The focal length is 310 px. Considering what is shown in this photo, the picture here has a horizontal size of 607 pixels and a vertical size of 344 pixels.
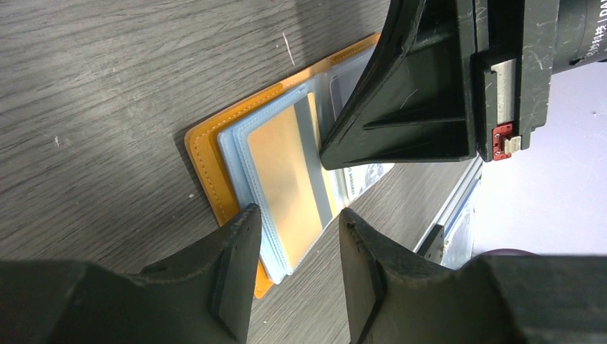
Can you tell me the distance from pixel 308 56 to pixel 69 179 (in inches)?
4.79

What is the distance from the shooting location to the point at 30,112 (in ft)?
0.286

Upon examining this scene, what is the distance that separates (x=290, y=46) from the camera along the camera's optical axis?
0.509 feet

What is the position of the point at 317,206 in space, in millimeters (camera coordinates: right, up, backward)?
(9, -19, -186)

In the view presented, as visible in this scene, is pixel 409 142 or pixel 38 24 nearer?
pixel 38 24

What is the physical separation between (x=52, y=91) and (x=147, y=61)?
1.17 inches

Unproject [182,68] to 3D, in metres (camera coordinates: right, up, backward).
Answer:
(-0.046, 0.040, -0.117)

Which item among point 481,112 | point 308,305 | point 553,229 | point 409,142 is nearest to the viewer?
point 481,112

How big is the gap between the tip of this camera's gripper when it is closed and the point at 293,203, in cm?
2.0

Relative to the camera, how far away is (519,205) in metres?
0.557

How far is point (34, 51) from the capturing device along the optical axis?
0.085 meters

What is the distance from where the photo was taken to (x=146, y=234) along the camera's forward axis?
12.0 cm

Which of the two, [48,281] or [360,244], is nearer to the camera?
[48,281]

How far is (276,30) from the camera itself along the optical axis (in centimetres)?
14.6

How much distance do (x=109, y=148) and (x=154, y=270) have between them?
55 millimetres

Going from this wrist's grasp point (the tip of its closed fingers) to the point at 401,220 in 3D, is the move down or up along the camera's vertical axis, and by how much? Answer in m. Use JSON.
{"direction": "down", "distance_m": 0.030}

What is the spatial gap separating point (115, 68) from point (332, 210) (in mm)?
141

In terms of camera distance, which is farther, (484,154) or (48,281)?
(484,154)

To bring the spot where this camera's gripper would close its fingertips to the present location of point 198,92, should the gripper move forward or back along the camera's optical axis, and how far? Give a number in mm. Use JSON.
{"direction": "back", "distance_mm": 25}

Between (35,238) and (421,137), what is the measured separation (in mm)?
164

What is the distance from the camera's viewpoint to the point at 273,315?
7.60 inches

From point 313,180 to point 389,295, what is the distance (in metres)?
0.121

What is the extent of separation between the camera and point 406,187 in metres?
0.313

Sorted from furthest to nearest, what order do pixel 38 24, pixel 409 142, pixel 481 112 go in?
pixel 409 142
pixel 481 112
pixel 38 24

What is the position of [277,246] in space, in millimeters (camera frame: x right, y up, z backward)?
(-14, -39, -166)

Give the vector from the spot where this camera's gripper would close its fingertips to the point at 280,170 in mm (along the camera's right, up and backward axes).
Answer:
(-9, 19, -7)

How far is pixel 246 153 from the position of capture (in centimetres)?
13.7
